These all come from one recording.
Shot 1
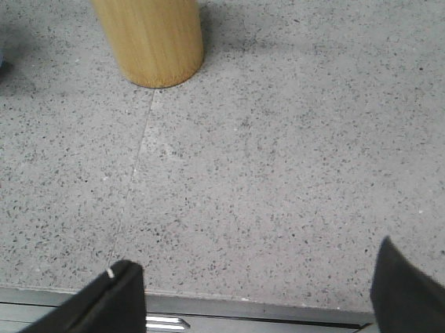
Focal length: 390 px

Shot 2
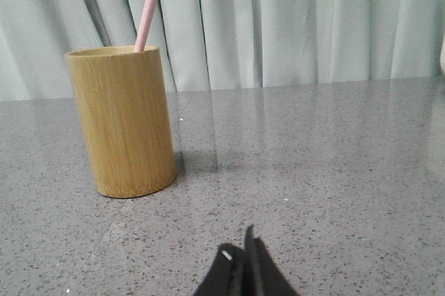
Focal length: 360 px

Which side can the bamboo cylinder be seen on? Left.
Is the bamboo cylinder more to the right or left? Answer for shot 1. Left.
